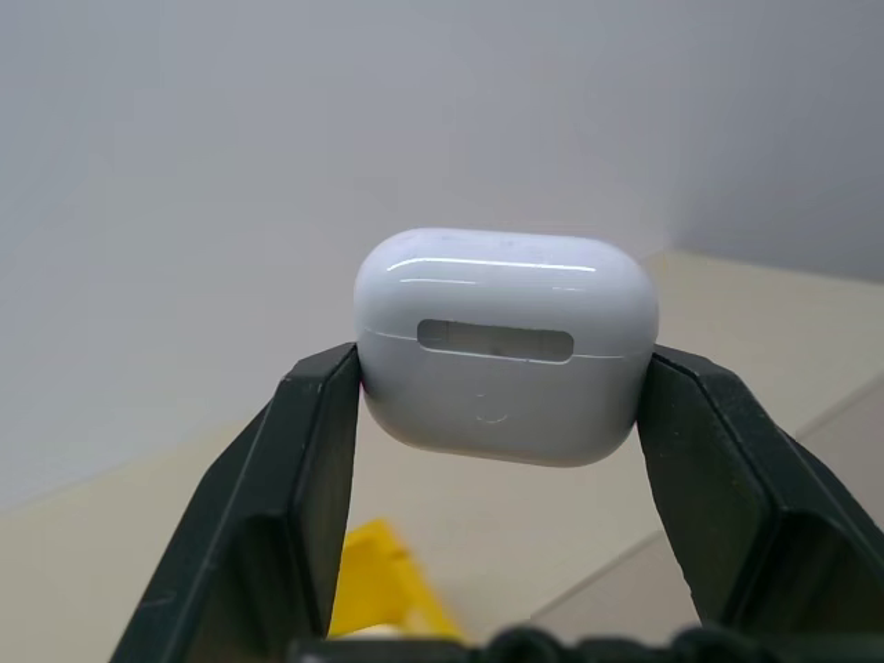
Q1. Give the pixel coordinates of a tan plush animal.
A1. I can't answer that: there isn't a tan plush animal in the photo.

